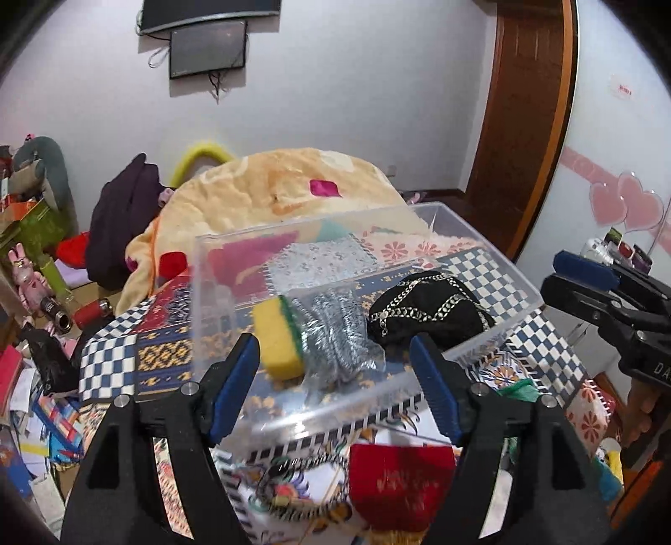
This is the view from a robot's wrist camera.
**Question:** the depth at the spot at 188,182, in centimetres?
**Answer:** ~66 centimetres

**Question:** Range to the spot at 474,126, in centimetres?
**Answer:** ~178 centimetres

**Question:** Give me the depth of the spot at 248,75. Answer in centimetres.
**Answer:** ~101 centimetres

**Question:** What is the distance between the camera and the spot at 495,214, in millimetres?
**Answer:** ~1874 millimetres

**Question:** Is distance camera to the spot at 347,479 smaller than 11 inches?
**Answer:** yes

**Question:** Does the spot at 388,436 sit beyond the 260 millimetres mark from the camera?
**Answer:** no

